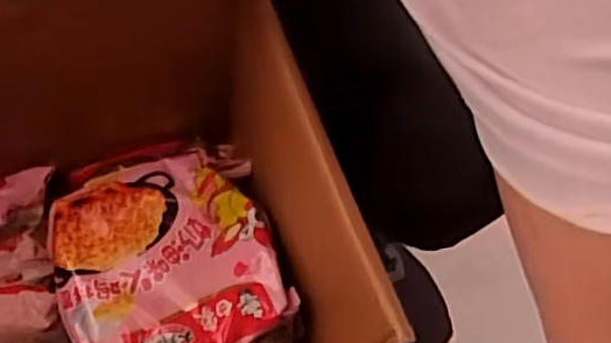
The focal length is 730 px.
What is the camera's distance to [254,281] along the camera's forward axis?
44.8cm

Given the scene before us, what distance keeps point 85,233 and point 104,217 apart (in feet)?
0.05

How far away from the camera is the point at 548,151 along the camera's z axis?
268 mm

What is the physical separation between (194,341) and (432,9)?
233 millimetres

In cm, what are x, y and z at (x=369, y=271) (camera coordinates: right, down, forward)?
(2.7, 4.5, 33.5)

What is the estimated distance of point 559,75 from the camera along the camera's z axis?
0.835ft

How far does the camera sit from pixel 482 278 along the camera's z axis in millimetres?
769

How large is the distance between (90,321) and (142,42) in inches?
6.87

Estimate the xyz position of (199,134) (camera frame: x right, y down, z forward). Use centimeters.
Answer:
(-7.8, -2.6, 53.1)

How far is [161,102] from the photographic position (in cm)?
49.9

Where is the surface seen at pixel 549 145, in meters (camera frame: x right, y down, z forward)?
(0.079, -0.008, 0.266)

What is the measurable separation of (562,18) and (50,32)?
0.955 feet

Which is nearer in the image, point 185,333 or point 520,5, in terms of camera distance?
point 520,5

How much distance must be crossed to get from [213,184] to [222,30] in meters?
0.10

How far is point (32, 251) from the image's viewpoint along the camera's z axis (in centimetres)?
47.8

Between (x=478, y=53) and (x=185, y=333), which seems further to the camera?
(x=185, y=333)

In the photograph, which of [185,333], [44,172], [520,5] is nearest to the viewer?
[520,5]

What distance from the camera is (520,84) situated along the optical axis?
0.863ft

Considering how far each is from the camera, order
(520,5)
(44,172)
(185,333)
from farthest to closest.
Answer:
(44,172) > (185,333) > (520,5)

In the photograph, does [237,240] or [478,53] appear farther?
[237,240]

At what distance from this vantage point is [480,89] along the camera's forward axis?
0.929 feet

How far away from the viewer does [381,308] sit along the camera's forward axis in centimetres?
32.7

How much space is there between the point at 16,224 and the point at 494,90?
35.5 centimetres
